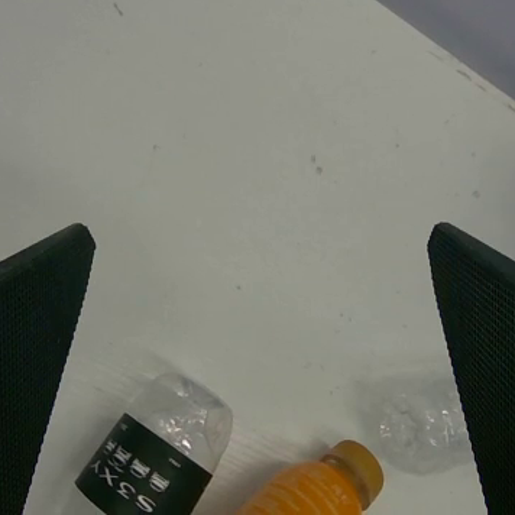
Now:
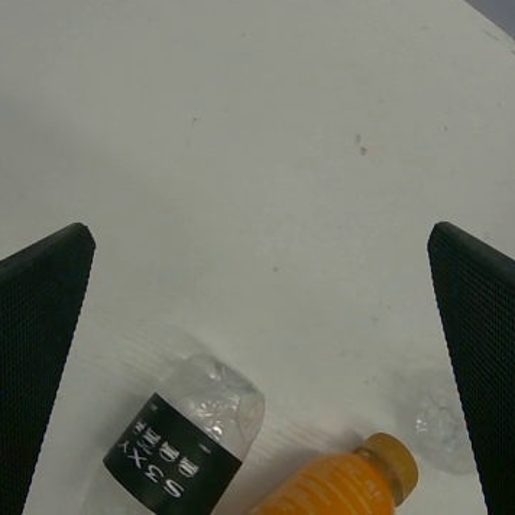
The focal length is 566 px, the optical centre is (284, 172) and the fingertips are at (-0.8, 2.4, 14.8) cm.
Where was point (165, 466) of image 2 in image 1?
[136, 482]
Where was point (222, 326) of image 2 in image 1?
[188, 345]
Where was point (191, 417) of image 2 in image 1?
[161, 433]
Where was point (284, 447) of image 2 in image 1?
[252, 460]
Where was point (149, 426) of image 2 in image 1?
[120, 444]
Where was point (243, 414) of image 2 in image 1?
[211, 428]
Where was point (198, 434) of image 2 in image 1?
[168, 449]
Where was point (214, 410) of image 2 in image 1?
[183, 425]
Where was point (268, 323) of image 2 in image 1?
[233, 340]
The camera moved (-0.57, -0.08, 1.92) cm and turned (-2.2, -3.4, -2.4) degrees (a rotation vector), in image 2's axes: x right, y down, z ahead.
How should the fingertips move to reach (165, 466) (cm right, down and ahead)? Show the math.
Match in image 1: (136, 482)
Lens distortion: small
With the camera's turn undone = (136, 482) rotated by (2.2, 3.4, 2.4) degrees = (162, 445)
Disparity in y = 445 - 466 = -21 px
Pixels from centre = 445 - 172 = 273 px
Depth = (focal length × move down - pixels from centre × move ahead) / disparity = (566 × (-0.08) - 273 × 1.92) / (-21) = (-45.28 - 524.16) / (-21) = -569.44 / (-21) = 27.1 cm
Right of the camera ≈ -5.8 cm
Down from the camera ≈ 14.2 cm
From the fingertips = (right, down, depth) - fingertips = (-5.8, 14.2, 27.1) - (-0.8, 2.4, 14.8) = (-5.0, 11.8, 12.3) cm
Is that point where the fingertips would close? no
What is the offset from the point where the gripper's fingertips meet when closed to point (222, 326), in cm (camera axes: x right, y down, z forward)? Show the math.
Match in image 1: (188, 345)
Lens distortion: small
With the camera's turn undone = (188, 345) rotated by (2.2, 3.4, 2.4) degrees = (217, 317)
Disparity in y = 317 - 326 = -9 px, too small to triangulate
Depth by eye ≈ 37.1 cm
Right of the camera = (x - centre x) × depth / focal length = (222 - 284) × 37.1 / 566 = -4.1 cm
Down from the camera = (y - centre y) × depth / focal length = (326 - 172) × 37.1 / 566 = 10.1 cm
From the fingertips = (right, down, depth) - fingertips = (-4.1, 10.1, 37.1) - (-0.8, 2.4, 14.8) = (-3.3, 7.7, 22.3) cm
Is that point where the fingertips would close? no
